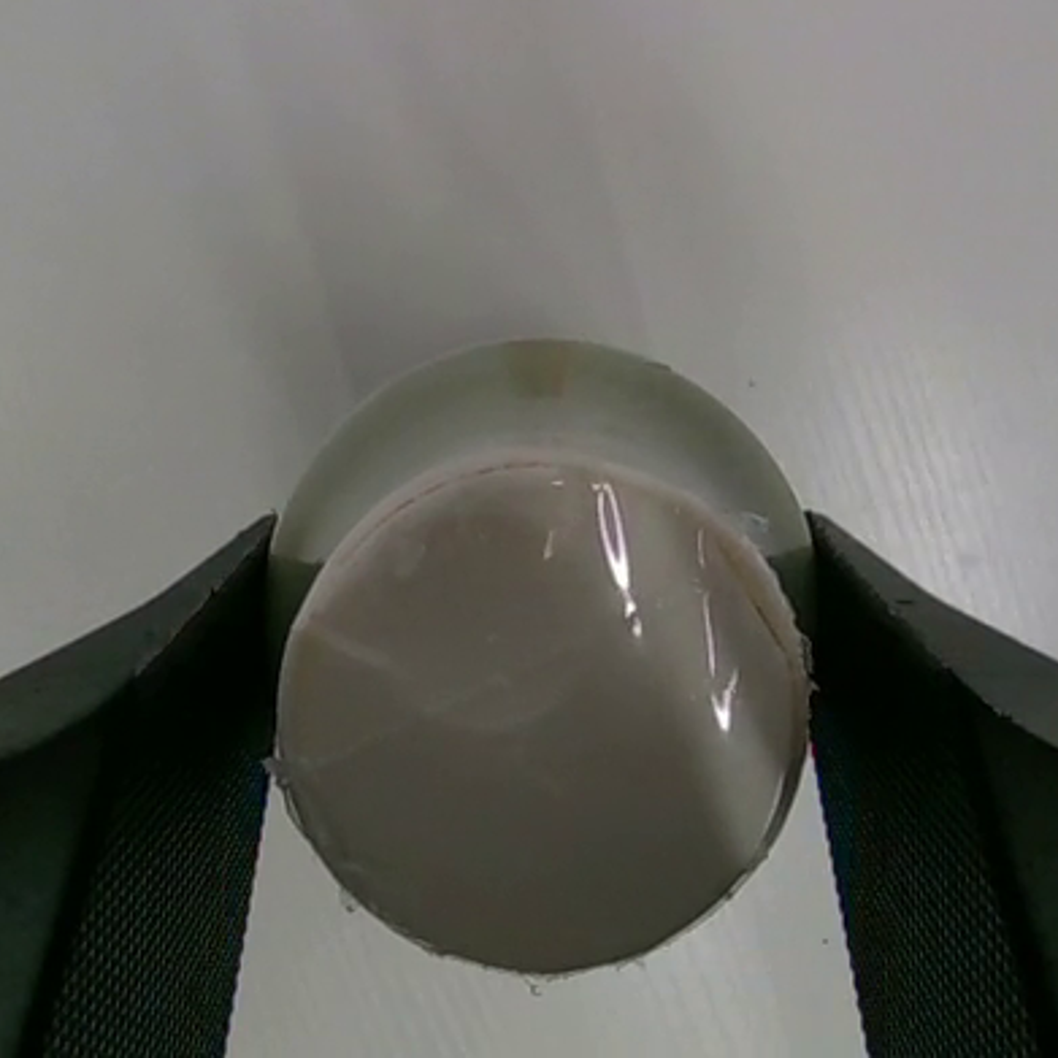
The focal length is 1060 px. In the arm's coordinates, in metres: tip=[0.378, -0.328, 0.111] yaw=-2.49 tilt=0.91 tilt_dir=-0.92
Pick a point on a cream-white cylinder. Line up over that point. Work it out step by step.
Cream-white cylinder: pixel (537, 745)
Spot straight below the gripper: (548, 542)
Gap right in the image ≈ 0.000 m
Gap up in the image ≈ -0.015 m
Image right, in the arm's axes = (cos(yaw), sin(yaw)) = (cos(-2.49), sin(-2.49)) = (-0.795, -0.606)
Image up, in the arm's axes = (-sin(yaw), cos(yaw)) = (0.606, -0.795)
Move = gap right × image right + gap up × image up = 0.000 × (-0.795, -0.606) + (-0.015) × (0.606, -0.795) = (-0.009, 0.012) m
Target = tip + move = (0.378, -0.328) + (-0.009, 0.012) = (0.369, -0.316) m
Distance to move = √((-0.009)² + 0.012²) = 0.015 m
Already lined up (within 0.02 m)? 0.015 < 0.02, so yes
